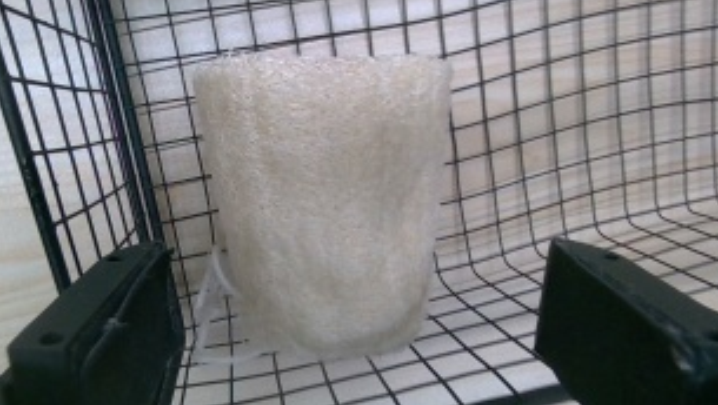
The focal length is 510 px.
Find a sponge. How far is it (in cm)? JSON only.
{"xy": [326, 125], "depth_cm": 11.4}
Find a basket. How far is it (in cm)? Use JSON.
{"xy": [627, 57], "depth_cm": 18.9}
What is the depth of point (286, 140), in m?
0.115
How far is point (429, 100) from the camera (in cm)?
12.0
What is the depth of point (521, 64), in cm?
18.4
